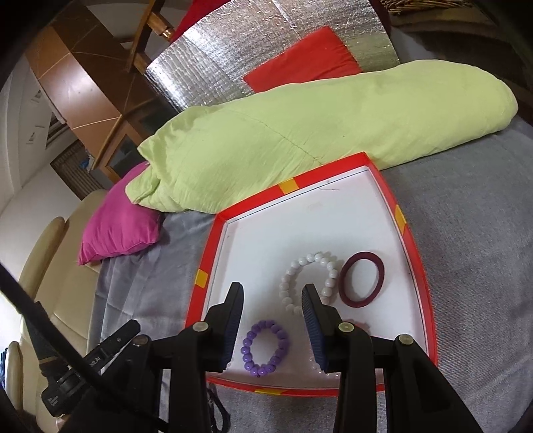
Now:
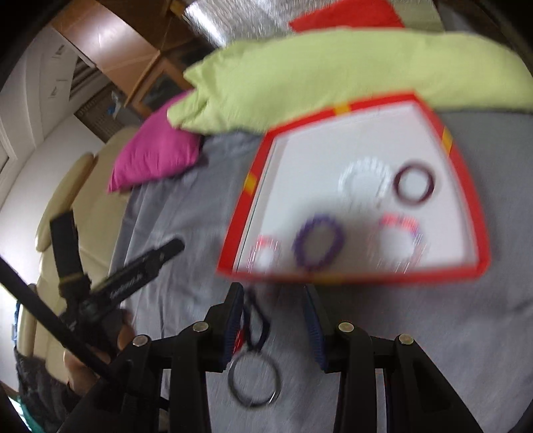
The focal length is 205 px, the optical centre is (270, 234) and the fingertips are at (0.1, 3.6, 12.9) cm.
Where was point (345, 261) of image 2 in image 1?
[288, 371]
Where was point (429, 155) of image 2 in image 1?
[381, 234]
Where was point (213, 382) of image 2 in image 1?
out of view
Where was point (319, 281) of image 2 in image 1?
[265, 392]
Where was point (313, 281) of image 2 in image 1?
[258, 392]
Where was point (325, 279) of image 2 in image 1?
[270, 391]
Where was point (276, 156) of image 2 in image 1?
[227, 244]
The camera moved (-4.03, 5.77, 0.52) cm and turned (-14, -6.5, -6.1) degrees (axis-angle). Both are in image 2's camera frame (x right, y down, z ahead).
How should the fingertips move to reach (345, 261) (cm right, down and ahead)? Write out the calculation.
In image 1: (288, 371)
Lens distortion: too large to triangulate
Depth by eye ≈ 17.2 cm
Right of the camera ≈ 6.6 cm
Down from the camera ≈ 2.4 cm
From the fingertips = (right, down, depth) - fingertips = (6.6, 2.4, 17.2) - (0.1, 3.6, 12.9) = (6.5, -1.2, 4.3) cm
Between the fingers? no
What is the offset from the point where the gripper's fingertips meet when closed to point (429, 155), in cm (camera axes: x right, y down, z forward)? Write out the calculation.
In image 1: (381, 234)
Lens distortion: too large to triangulate
Depth by eye ≈ 16.1 cm
Right of the camera ≈ 17.4 cm
Down from the camera ≈ -8.7 cm
From the fingertips = (right, down, depth) - fingertips = (17.4, -8.7, 16.1) - (0.1, 3.6, 12.9) = (17.3, -12.3, 3.2) cm
Between the fingers? no
